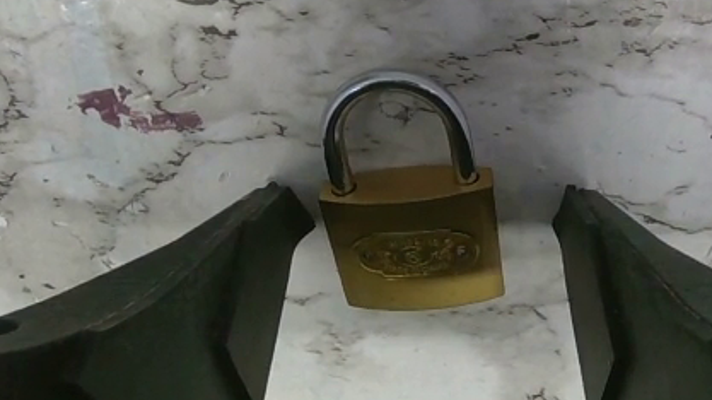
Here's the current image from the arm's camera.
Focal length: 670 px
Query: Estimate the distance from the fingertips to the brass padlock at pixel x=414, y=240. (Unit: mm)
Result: 8
